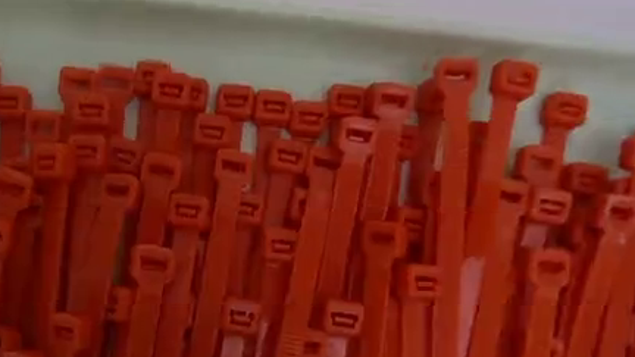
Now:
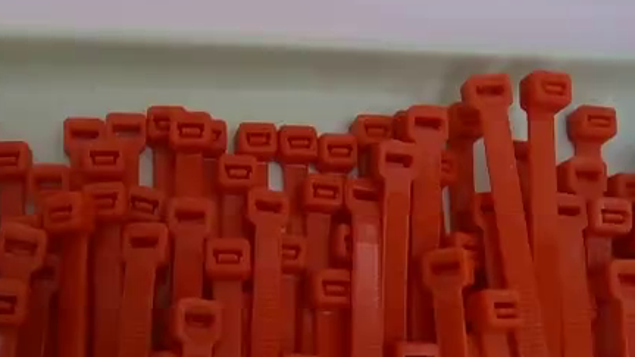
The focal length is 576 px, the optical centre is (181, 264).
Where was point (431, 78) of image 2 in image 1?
[412, 52]
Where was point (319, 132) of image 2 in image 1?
[294, 98]
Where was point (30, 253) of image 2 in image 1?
[17, 195]
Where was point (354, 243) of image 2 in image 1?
[306, 207]
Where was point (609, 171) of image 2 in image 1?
[565, 159]
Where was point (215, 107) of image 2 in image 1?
[199, 65]
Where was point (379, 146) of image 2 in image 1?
[343, 120]
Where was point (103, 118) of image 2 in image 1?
[96, 69]
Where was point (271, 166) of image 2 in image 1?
[246, 126]
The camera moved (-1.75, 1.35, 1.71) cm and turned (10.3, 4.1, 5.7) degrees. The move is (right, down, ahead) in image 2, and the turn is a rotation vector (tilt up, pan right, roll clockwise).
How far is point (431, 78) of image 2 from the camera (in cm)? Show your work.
In image 1: (412, 52)
Lens distortion: small
With the camera's turn undone = (412, 52) rotated by (-10.3, -4.1, -5.7) degrees = (340, 149)
Disparity in x = 340 - 431 = -91 px
Pixels from centre = 340 - 181 = 159 px
Depth = (focal length * move right - pixels from centre * move ahead) / disparity = (576 * (-1.75) - 159 * 1.71) / (-91) = (-1008 - 271.89) / (-91) = -1279.89 / (-91) = 14.1 cm
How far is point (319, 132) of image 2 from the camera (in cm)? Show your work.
In image 1: (294, 98)
Lens distortion: small
With the camera's turn undone = (294, 98) rotated by (-10.3, -4.1, -5.7) degrees = (237, 199)
Disparity in x = 237 - 319 = -82 px
Pixels from centre = 237 - 181 = 56 px
Depth = (focal length * move right - pixels from centre * move ahead) / disparity = (576 * (-1.75) - 56 * 1.71) / (-82) = (-1008 - 95.76) / (-82) = -1103.76 / (-82) = 13.5 cm
